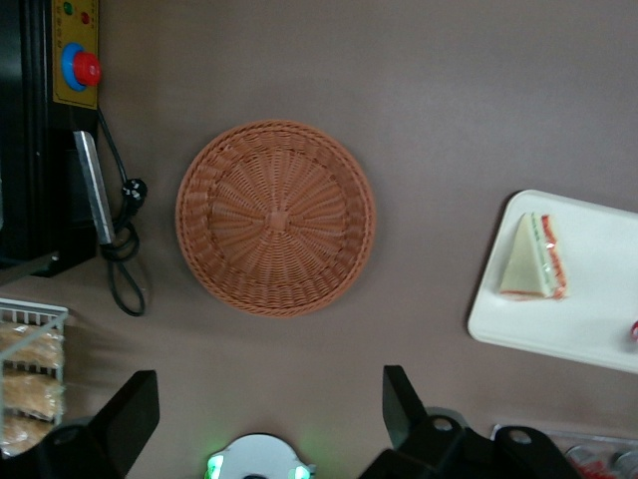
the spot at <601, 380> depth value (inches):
27
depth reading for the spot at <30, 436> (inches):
26
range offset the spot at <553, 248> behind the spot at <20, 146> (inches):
7
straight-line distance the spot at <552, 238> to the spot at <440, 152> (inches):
9
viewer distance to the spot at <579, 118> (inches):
23
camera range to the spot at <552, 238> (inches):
25
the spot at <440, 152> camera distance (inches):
24
